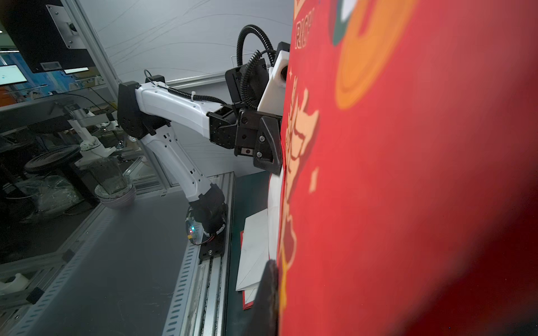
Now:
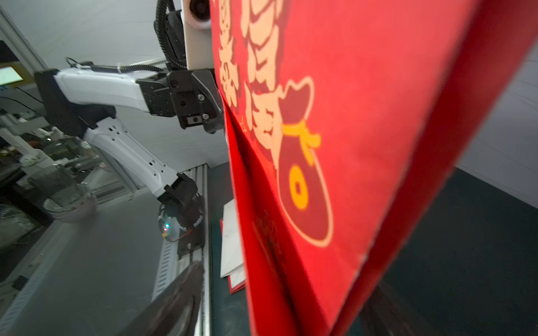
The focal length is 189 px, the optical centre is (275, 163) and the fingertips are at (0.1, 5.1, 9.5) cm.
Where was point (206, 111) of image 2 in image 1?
[261, 150]
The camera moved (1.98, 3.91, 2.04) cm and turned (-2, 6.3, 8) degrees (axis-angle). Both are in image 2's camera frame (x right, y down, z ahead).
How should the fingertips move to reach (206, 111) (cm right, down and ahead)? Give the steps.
Same point in image 1: (261, 150)
Lens distortion: small
Without the rotation = (261, 150) rotated by (2, -6.3, -8) degrees = (238, 147)
Parallax in y = 147 − 111 = 36 px
Pixels from centre = 147 − 163 = -16 px
Depth = (focal length × move down − pixels from centre × move ahead) ÷ parallax = (189 × 3.91 − (-16) × 2.04) ÷ 36 = (738.99 − (-32.64)) ÷ 36 = 771.63 ÷ 36 = 21.4 cm
Right of the camera ≈ -7.9 cm
Down from the camera ≈ -5.6 cm
Offset = (right, down, depth) − fingertips = (-7.9, -5.6, 21.4) − (0.1, 5.1, 9.5) = (-8.0, -10.7, 11.9) cm
Would closing now pinch that exact spot? no
